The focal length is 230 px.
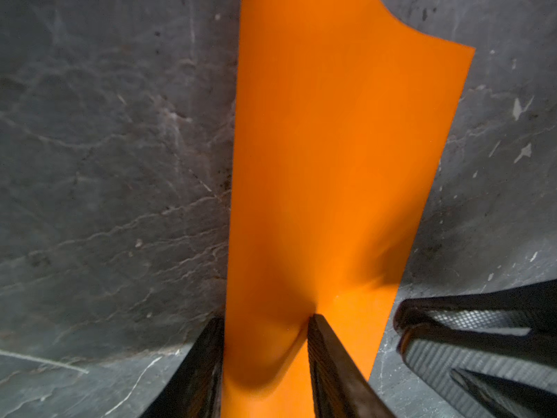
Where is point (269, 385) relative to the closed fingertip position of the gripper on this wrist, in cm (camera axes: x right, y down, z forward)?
(0.2, 2.5, 0.9)

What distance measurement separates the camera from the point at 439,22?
0.080 meters

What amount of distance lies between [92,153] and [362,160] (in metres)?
0.086

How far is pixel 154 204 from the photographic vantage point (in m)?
0.070

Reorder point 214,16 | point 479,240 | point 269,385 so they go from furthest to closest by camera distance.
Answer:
point 479,240 → point 269,385 → point 214,16

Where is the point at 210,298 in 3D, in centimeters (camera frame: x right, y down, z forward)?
(-2.6, 3.2, 9.0)

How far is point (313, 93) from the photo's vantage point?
0.072 metres

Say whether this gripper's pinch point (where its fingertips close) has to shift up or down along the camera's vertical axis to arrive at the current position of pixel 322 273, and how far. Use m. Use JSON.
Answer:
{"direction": "up", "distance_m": 0.022}

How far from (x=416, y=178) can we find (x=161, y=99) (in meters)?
0.100

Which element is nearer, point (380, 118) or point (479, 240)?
point (380, 118)

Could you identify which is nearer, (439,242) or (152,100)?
(152,100)

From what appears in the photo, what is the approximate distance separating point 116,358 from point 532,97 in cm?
20.0

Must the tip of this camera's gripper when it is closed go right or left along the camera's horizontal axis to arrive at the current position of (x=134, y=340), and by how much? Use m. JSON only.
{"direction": "left", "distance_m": 0.047}

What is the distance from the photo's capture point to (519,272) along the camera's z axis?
0.531ft

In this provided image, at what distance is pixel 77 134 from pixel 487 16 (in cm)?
13.9

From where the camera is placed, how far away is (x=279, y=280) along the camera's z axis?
0.090 meters

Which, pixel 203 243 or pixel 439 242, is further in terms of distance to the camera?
pixel 439 242

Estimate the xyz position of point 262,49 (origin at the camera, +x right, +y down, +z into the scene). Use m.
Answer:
(-0.005, -0.042, 0.064)

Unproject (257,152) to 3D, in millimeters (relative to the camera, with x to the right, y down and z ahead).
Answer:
(-7, -17, 73)

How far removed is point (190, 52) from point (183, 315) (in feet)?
0.273

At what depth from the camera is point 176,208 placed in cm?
7.3

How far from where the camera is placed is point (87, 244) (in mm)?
68

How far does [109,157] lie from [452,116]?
123 millimetres

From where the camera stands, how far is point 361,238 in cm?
10.2

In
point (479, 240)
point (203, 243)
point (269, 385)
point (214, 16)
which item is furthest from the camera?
point (479, 240)

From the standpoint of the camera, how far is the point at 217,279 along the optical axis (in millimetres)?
88

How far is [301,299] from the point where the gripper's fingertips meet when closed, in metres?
0.020
